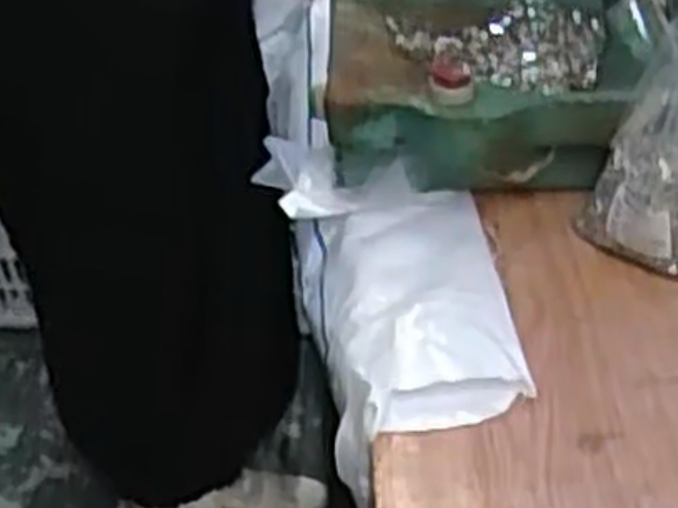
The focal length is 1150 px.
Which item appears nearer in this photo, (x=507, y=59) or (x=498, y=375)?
(x=498, y=375)

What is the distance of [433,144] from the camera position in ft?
1.972

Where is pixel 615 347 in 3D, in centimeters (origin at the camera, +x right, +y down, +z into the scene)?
(13.4, 4.5, 54.8)

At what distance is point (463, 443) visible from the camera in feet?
1.636

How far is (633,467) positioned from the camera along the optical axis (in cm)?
48.0

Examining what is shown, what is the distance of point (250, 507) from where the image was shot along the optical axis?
4.579 feet

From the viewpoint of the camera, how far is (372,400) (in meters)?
0.500

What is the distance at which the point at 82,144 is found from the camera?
42.75 inches

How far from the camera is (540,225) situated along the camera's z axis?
637mm

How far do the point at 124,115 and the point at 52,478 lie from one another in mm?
715

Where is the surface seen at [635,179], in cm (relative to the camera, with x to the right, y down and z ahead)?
(15.0, -3.9, 57.5)

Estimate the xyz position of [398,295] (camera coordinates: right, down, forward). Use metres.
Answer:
(0.030, 0.021, 0.577)

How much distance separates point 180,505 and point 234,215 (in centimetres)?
41.4

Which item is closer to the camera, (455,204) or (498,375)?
(498,375)

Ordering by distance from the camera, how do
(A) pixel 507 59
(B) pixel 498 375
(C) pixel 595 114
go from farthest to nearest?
(A) pixel 507 59, (C) pixel 595 114, (B) pixel 498 375

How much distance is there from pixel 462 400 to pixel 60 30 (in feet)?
1.964

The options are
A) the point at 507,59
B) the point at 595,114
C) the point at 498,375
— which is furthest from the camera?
the point at 507,59

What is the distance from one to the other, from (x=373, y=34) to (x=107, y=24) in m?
0.347

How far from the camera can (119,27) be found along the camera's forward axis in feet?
3.182

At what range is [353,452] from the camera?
1.717ft

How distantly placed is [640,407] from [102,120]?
66.7 centimetres

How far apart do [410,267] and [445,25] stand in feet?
0.562
